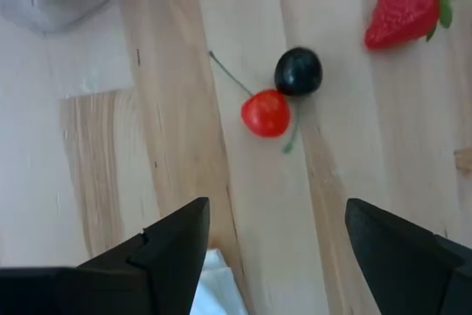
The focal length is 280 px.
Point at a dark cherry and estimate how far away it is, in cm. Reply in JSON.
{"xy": [298, 73], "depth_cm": 14.1}
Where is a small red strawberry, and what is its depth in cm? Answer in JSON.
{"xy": [405, 18], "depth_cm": 13.7}
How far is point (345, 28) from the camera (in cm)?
16.0
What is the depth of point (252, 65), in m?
0.158
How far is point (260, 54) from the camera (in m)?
0.158
